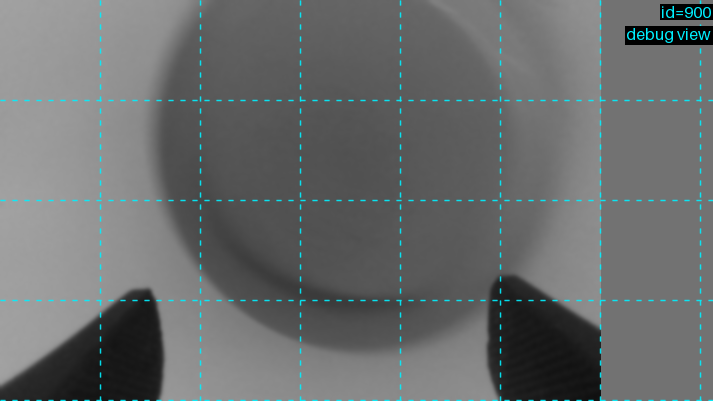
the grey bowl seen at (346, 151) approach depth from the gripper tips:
15 centimeters.
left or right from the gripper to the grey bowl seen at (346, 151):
Right.
